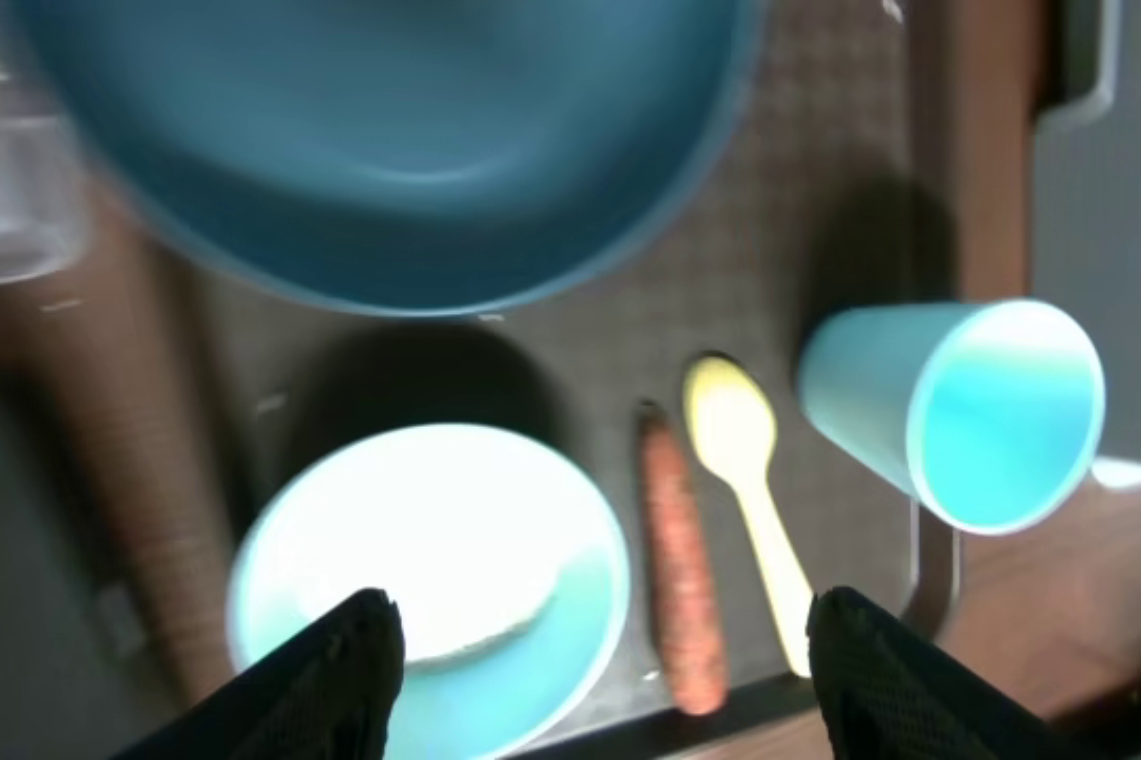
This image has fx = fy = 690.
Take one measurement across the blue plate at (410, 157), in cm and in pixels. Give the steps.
Physical size ≈ 16.7 cm
Edge pixels: (106, 157), (715, 157)
Size in the image = 715 - 106 = 609 px
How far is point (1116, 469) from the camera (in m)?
0.30
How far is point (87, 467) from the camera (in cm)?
22.4
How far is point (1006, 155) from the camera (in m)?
0.30
